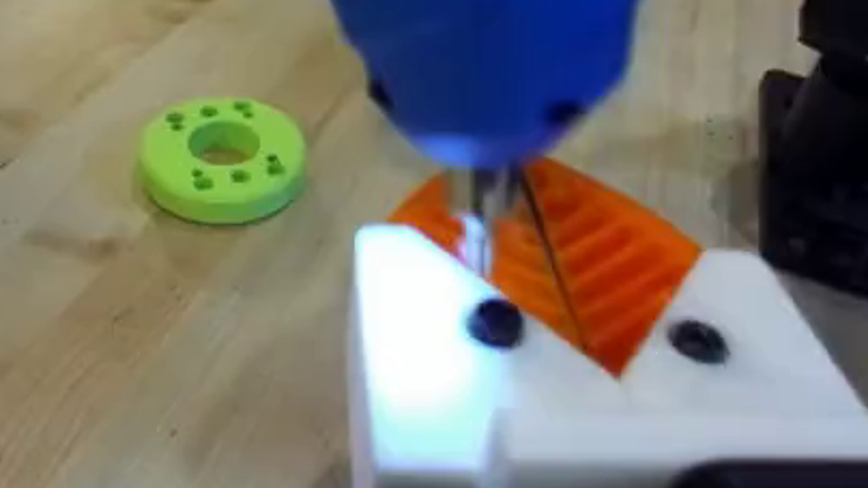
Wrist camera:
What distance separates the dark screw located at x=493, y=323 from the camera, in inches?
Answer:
4.1 in
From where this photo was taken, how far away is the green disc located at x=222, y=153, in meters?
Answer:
0.430 m
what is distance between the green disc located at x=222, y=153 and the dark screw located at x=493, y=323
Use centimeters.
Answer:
33.6 cm
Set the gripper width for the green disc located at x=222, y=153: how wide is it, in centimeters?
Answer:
8.5 cm
